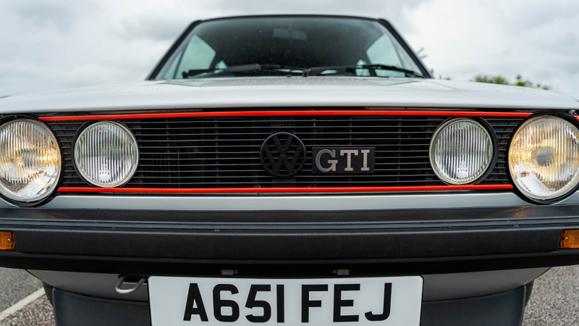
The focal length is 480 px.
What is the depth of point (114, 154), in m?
1.023
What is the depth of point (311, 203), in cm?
100.5
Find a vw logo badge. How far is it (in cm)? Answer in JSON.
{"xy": [283, 154], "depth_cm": 98.6}
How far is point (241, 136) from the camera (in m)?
1.007
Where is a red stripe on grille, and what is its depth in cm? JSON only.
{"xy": [284, 114], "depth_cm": 98.2}
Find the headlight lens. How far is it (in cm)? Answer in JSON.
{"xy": [461, 151], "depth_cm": 102.4}
